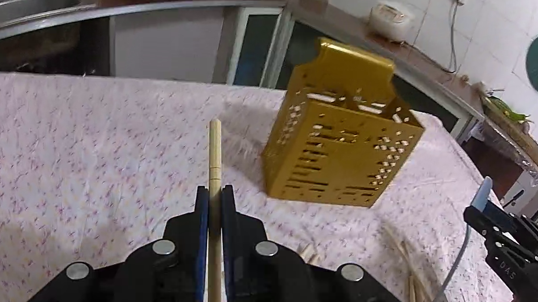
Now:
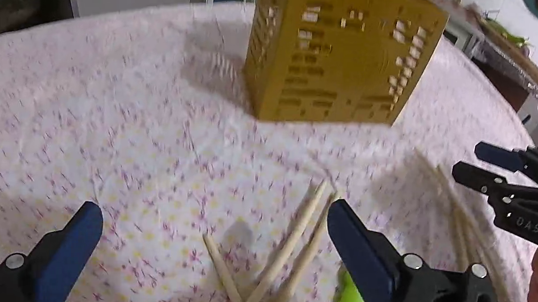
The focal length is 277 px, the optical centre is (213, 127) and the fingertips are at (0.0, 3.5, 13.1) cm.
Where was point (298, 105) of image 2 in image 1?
[298, 189]
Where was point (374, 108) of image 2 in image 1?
[357, 195]
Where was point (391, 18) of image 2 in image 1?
[376, 135]
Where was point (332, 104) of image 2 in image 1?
[324, 191]
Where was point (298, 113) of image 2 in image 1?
[298, 195]
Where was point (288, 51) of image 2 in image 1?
[296, 154]
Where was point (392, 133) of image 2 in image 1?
[369, 214]
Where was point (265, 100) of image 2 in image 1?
[275, 183]
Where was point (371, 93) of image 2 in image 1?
[355, 185]
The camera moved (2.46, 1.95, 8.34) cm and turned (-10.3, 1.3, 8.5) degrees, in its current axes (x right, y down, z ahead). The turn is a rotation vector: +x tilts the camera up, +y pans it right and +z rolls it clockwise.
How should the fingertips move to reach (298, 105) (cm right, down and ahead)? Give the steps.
In image 1: (298, 189)
Lens distortion: too large to triangulate
Depth by eye ≈ 21.6 cm
Right of the camera ≈ 6.8 cm
Down from the camera ≈ -1.8 cm
Offset = (right, down, depth) − fingertips = (6.8, -1.8, 21.6) − (0.0, 3.5, 13.1) = (6.8, -5.3, 8.5) cm
If I closed now, would that point be between the fingertips? no
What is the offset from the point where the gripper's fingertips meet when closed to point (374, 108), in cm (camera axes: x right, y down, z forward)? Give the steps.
In image 1: (357, 195)
Lens distortion: too large to triangulate
Depth by eye ≈ 22.3 cm
Right of the camera ≈ 14.8 cm
Down from the camera ≈ -1.7 cm
Offset = (right, down, depth) − fingertips = (14.8, -1.7, 22.3) − (0.0, 3.5, 13.1) = (14.8, -5.2, 9.2) cm
If I closed now, would that point be between the fingertips? no
